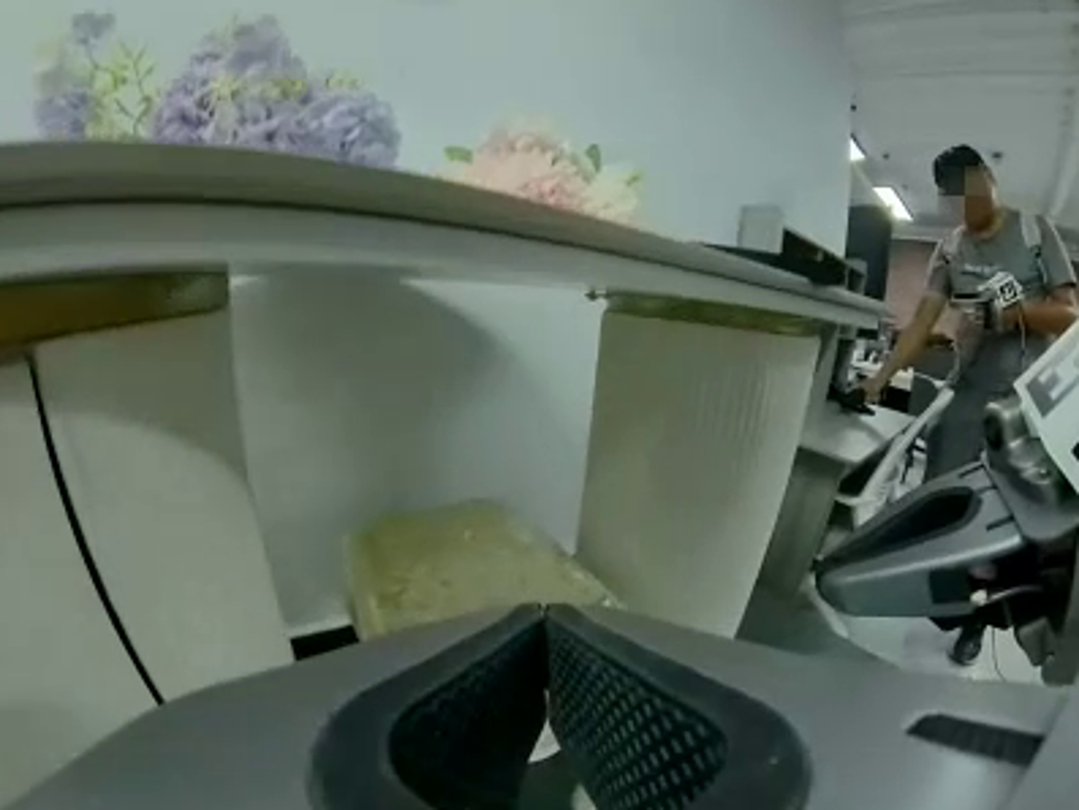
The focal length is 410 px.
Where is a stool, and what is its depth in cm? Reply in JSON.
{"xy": [468, 564], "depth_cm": 45.0}
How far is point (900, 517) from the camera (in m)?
0.174
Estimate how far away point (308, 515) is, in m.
0.629
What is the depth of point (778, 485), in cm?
46.8
